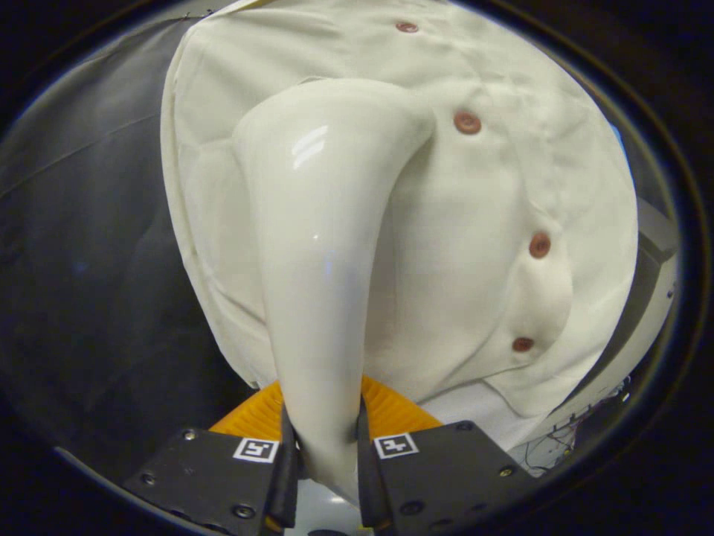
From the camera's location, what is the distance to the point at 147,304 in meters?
0.250

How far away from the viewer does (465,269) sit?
142 millimetres

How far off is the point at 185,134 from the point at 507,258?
0.242 m

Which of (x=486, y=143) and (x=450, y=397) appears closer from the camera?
(x=486, y=143)

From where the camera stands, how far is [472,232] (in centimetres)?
12.2

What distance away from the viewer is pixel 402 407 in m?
0.090

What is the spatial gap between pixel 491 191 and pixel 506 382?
164 millimetres

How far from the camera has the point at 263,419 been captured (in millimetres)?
77

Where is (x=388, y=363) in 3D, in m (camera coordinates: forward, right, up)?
(0.155, 0.023, -0.075)

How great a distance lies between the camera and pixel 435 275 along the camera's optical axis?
15.0cm

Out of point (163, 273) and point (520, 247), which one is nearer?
point (520, 247)

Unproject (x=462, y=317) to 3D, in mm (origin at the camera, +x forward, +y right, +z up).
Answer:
(155, 74, -38)

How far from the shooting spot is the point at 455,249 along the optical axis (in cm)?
13.0

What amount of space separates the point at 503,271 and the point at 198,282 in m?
0.234

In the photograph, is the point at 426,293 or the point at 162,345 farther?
the point at 162,345

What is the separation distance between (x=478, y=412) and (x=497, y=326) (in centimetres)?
10.1

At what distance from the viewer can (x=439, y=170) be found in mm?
110
